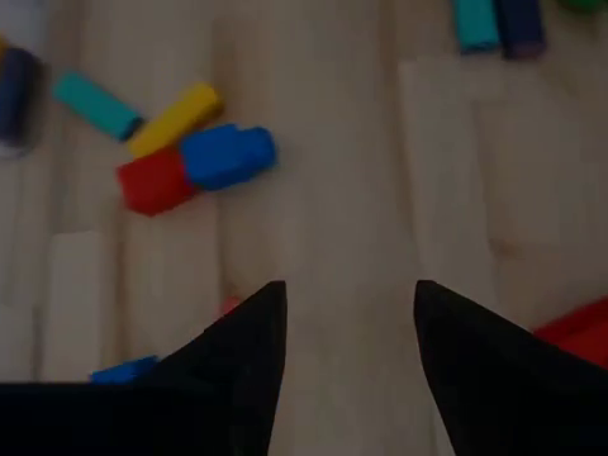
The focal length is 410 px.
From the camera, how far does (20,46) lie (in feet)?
1.162

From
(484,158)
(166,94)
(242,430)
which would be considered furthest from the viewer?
(166,94)

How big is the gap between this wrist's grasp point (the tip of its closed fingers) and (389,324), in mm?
171

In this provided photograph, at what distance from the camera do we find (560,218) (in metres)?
0.261

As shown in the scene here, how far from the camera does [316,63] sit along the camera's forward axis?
307 mm

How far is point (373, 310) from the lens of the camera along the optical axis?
272 mm

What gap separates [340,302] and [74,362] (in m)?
0.199

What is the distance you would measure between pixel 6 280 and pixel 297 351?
0.762 ft

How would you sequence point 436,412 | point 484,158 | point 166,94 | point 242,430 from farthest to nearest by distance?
point 166,94, point 484,158, point 436,412, point 242,430

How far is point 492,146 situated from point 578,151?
56mm

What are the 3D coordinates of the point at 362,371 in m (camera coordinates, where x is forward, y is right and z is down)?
(0.266, 0.039, 0.094)

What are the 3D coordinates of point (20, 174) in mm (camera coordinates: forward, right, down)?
(334, -226, -43)

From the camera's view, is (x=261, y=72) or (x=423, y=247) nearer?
(x=423, y=247)

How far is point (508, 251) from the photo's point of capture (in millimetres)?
263

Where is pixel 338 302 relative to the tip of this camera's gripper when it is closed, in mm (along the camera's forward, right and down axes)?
(168, 10, 30)

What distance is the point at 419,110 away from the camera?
288mm

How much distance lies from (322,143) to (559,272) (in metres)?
0.180

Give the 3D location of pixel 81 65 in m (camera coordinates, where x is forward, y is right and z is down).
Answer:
(0.342, -0.182, -0.133)

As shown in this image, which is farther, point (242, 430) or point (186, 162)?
point (186, 162)

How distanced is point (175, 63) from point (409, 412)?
0.307m

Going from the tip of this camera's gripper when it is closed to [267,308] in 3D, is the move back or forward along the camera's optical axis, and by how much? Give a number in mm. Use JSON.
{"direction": "back", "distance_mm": 22}

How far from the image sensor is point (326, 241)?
0.284 meters

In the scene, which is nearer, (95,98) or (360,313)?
(360,313)

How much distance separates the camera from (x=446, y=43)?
293mm

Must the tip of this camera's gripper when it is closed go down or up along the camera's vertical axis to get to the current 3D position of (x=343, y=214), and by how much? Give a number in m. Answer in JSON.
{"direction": "up", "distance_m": 0.029}

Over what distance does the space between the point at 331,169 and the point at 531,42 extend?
6.21 inches

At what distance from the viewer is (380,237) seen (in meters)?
0.279
